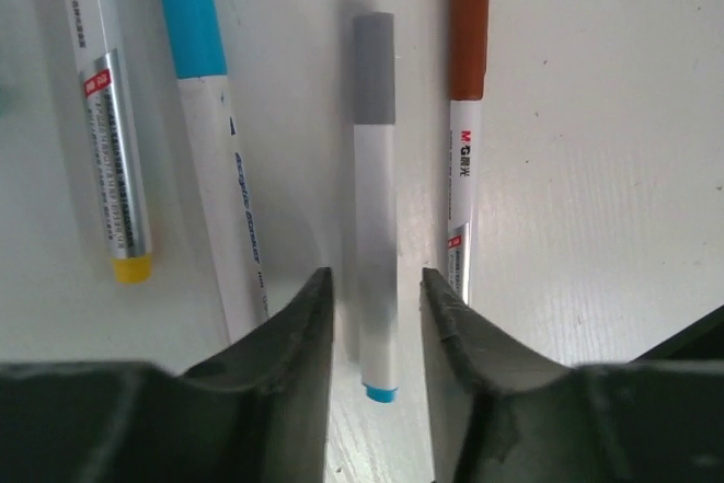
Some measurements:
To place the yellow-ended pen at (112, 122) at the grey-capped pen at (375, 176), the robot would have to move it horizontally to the right in the image.
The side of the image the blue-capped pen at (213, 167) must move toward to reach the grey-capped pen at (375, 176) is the right.
